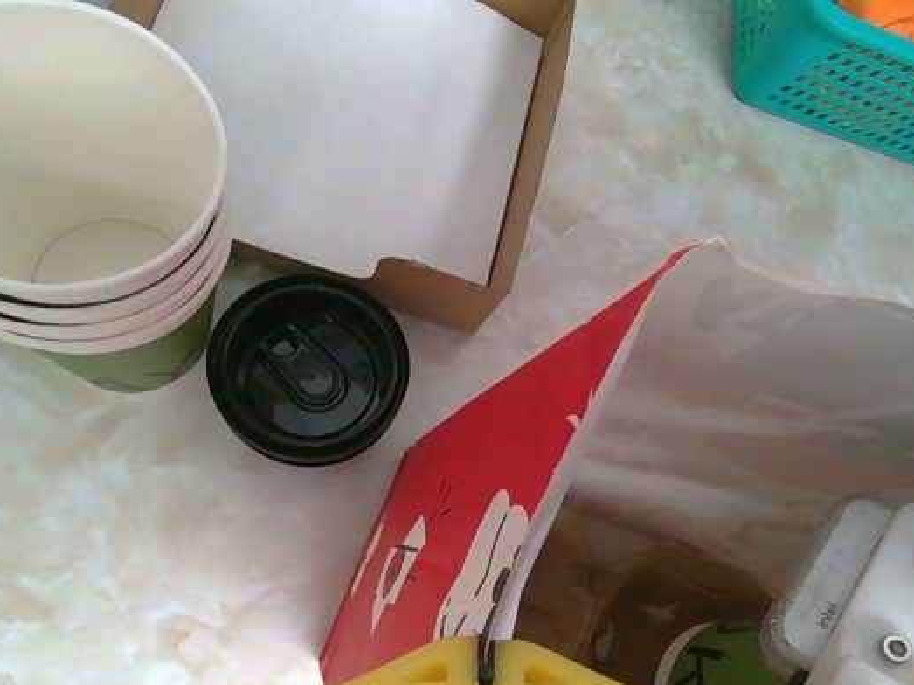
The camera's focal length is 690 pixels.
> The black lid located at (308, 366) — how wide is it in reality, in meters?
0.089 meters.
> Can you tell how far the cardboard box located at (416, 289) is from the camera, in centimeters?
33.6 centimeters.
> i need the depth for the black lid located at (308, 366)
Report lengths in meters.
0.327 meters.
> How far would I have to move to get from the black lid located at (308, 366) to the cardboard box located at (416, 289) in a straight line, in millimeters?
64 millimeters.
